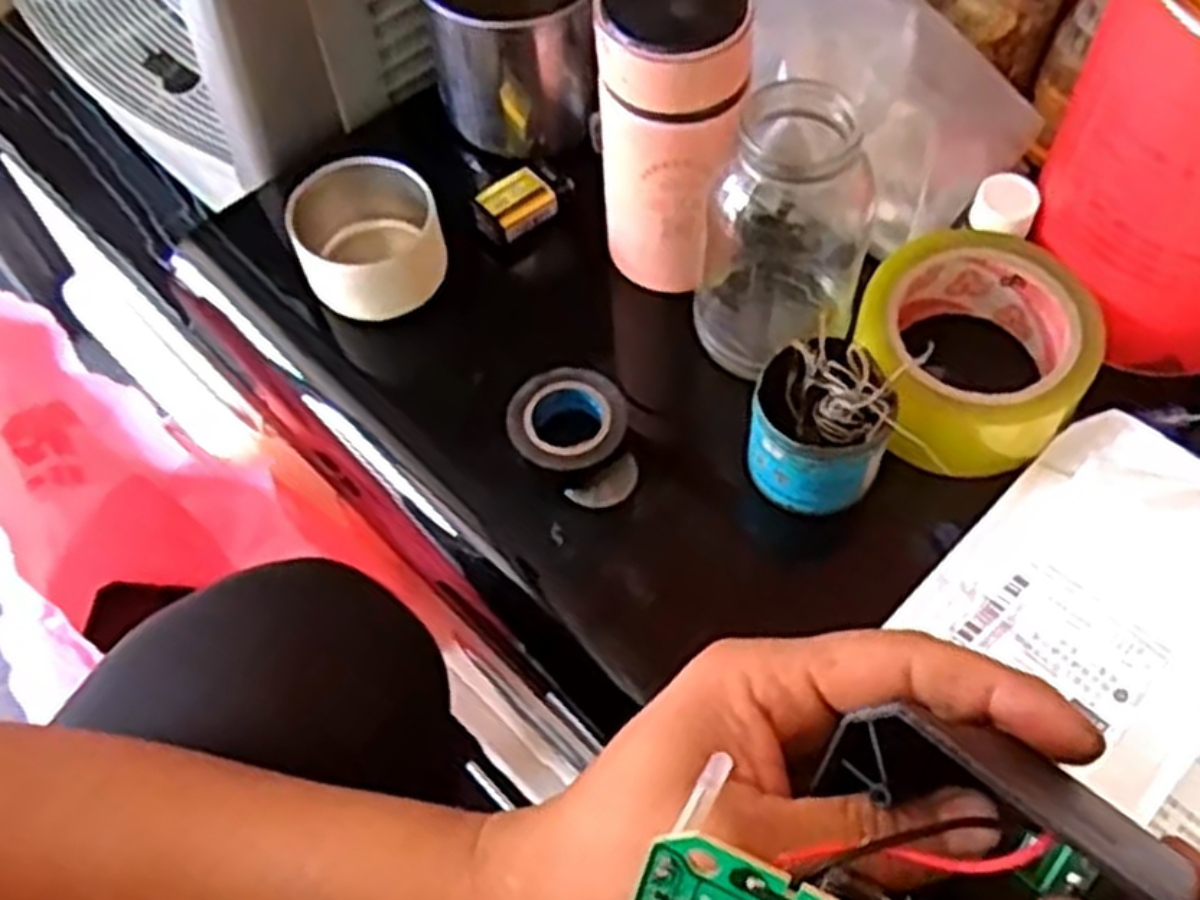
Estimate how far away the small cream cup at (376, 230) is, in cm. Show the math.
Opposite edges: (367, 155), (367, 324)
Actual size ≈ 8.1 cm
Apparent size = 324 − 155 = 169 px
Focal length ≈ 1120 px
Depth = focal length × actual size / apparent size = 1120 × 8.1 / 169 = 53.7 cm
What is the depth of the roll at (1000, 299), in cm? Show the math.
Opposite edges: (854, 341), (1106, 341)
Actual size ≈ 11.3 cm
Apparent size = 1106 − 854 = 252 px
Depth = focal length × actual size / apparent size = 1120 × 11.3 / 252 = 50.2 cm
